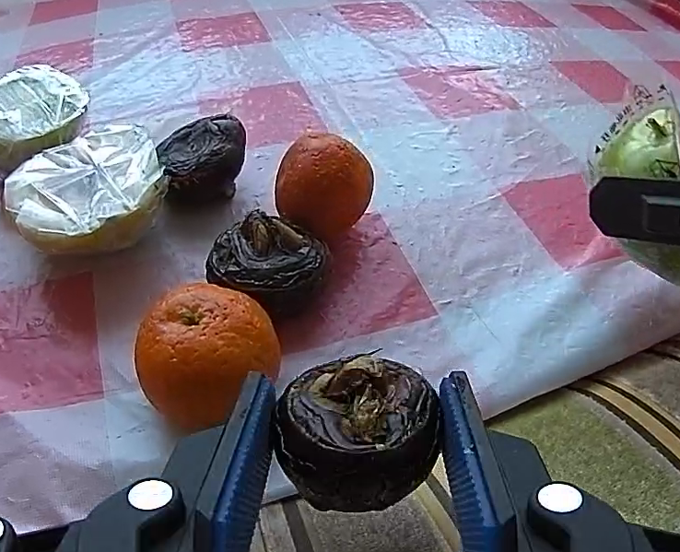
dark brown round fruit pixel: x=357, y=437
